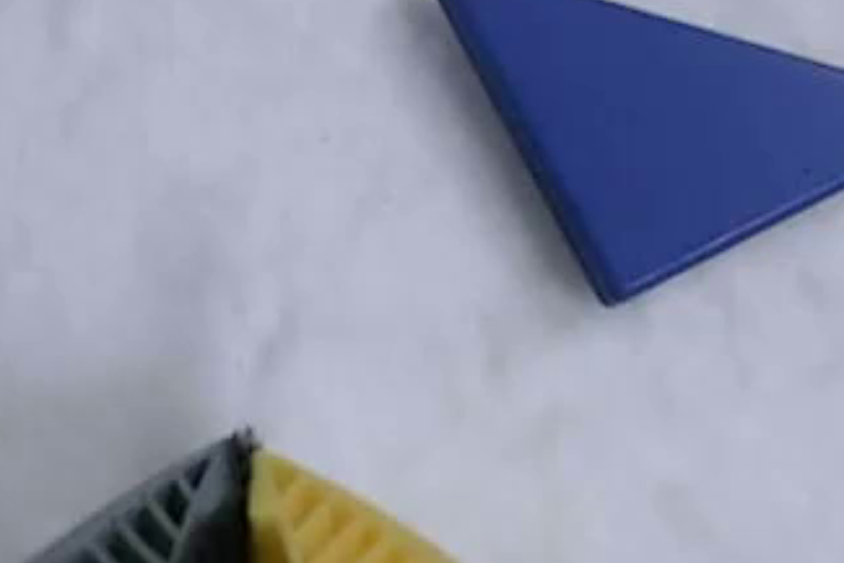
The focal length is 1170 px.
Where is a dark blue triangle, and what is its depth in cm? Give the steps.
Pixel: (681, 128)
Opposite edges: (624, 302), (703, 30)
Apparent size = √((703 - 624)² + (302 - 30)²) = 283 px
Real size ≈ 3.2 cm
Distance from the camera = focal length · real size / apparent size = 1170 · 3.2 / 283 = 13.2 cm
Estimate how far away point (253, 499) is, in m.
0.118
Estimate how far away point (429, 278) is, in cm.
13.9
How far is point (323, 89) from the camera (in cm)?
14.3
